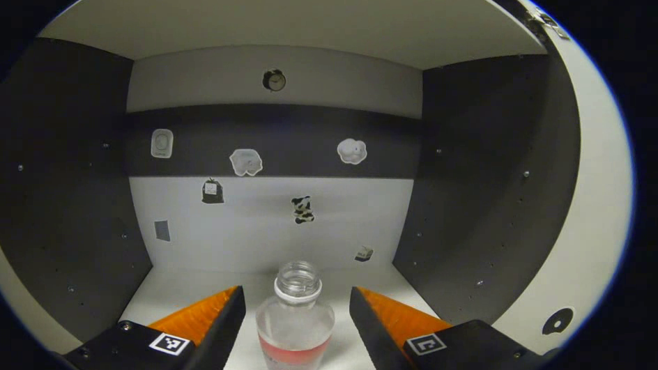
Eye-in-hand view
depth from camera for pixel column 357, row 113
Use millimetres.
Close to 316mm.
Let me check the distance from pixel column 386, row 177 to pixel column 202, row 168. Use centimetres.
Close to 28.7cm.
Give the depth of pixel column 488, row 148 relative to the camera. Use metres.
The camera is 0.214m from pixel column 488, row 148.
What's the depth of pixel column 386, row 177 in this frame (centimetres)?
Around 35.5cm.
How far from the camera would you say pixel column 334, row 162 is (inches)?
Pixel column 334, row 162 sits about 13.0in away.
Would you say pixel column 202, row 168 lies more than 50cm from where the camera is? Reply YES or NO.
NO.
